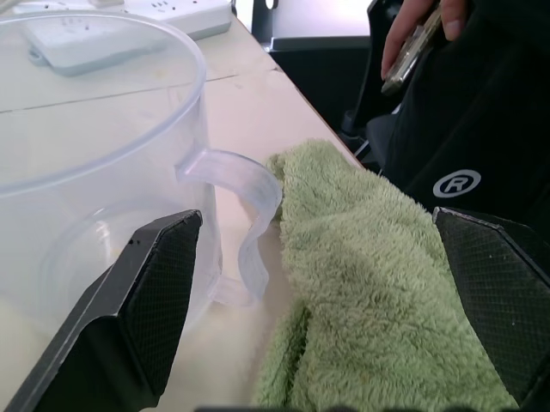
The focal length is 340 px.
Pretend the robot grabs the small white sticker and brings it to the green towel near (375, 336). Does the gripper carry it left or right in the frame?
=> left
i need to know: does the green towel near (375, 336) go farther from the camera or closer to the camera when it's moved to the small white sticker?
=> farther
in the picture, is the small white sticker down or up relative to the green towel near (375, 336)?
=> up
